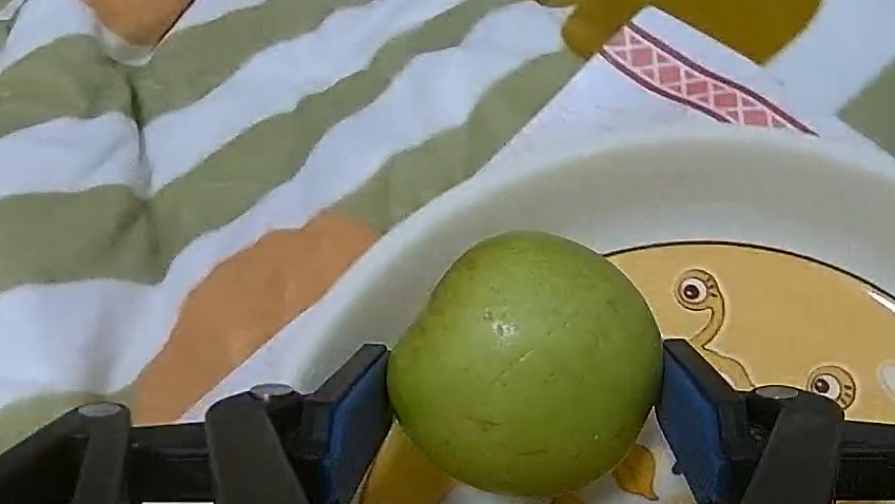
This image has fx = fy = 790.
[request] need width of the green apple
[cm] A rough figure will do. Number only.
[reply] 4
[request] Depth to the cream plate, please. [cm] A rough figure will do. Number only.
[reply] 20
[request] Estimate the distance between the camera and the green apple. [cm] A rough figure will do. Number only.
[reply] 13
